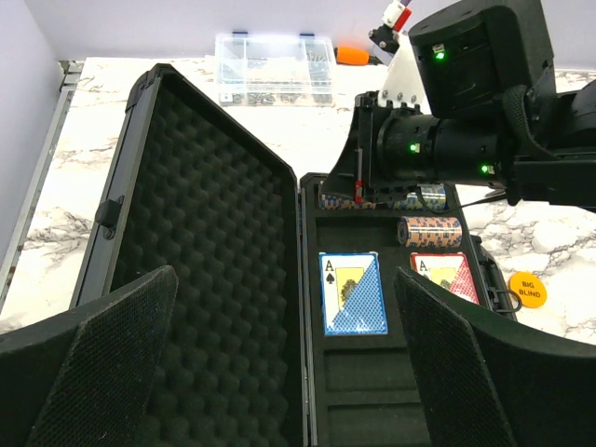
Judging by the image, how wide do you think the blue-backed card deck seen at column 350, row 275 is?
6.5 centimetres
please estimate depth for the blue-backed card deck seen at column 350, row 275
40.0 centimetres
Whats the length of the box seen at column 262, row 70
20.0 centimetres
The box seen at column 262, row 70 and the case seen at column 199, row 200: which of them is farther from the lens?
the box
